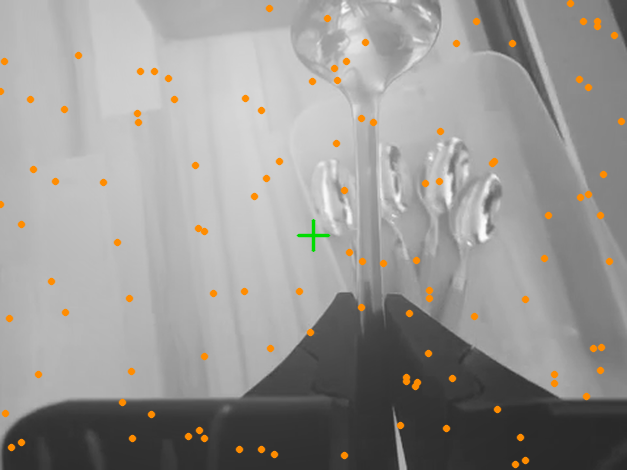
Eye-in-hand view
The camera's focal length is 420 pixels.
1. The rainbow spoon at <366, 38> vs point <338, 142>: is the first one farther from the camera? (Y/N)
N
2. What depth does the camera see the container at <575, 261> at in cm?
28.8
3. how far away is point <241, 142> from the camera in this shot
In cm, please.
30.2
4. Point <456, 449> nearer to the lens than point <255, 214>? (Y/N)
Y
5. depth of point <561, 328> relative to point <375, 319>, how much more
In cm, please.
18.4
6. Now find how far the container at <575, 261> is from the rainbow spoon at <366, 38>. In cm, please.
25.6
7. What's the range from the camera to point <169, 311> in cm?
27.4
